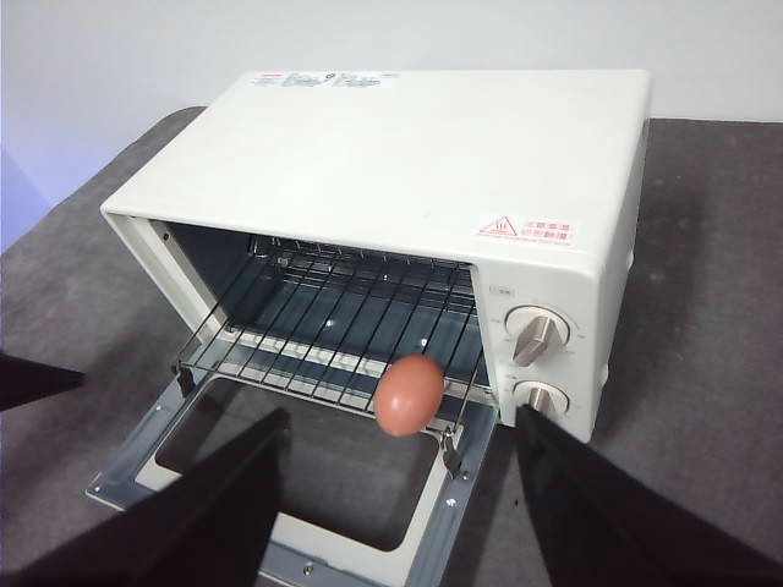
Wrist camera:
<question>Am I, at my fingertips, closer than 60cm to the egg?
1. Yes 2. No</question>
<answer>1</answer>
